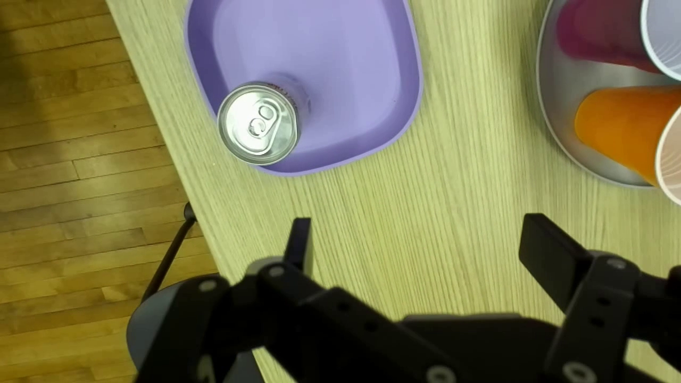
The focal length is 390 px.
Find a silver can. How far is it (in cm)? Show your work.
Pixel: (263, 112)
Opposite edges: (253, 82), (278, 160)
Apparent span = √((278 - 253)² + (160 - 82)²) = 82 px
Real span ≈ 5.5 cm
Distance from the camera = focal length × real span / apparent span = 390 × 5.5 / 82 = 26.2 cm
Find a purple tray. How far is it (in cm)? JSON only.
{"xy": [339, 43], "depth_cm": 34.6}
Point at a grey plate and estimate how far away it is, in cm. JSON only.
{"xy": [571, 77], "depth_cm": 35.5}
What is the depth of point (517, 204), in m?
0.399
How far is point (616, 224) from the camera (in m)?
0.409
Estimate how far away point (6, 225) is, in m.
1.216
